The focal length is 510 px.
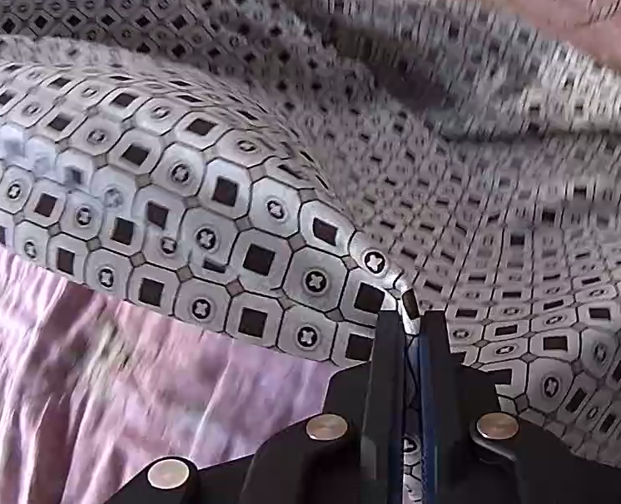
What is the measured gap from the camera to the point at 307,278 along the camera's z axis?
13.7 cm

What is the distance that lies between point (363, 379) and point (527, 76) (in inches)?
7.88

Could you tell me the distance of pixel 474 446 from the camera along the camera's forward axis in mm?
76

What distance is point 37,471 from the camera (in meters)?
0.292

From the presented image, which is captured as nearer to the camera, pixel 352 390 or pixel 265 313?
pixel 352 390

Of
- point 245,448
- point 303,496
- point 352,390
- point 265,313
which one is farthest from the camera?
point 245,448

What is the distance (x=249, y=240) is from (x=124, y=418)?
0.206 m

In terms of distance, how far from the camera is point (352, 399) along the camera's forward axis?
9.3cm

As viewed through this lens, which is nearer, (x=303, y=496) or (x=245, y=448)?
(x=303, y=496)

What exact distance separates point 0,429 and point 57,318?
0.337ft

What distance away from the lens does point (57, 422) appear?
302 mm

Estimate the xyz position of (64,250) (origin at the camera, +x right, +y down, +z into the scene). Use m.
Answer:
(-0.070, 0.001, 0.134)

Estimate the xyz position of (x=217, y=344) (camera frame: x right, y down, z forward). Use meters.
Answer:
(-0.053, 0.052, 0.284)

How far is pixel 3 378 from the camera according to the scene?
0.328 metres

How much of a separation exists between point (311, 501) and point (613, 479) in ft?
0.151

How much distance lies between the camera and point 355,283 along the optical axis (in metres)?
0.133

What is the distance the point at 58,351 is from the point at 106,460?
84mm

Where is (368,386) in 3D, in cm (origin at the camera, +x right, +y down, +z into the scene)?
(1.0, 2.6, 9.5)

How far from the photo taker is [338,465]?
0.257 ft

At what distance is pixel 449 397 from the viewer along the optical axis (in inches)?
3.47

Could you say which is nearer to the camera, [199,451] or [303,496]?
[303,496]

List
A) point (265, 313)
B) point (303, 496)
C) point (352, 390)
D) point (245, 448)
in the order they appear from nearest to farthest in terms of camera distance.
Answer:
point (303, 496) → point (352, 390) → point (265, 313) → point (245, 448)
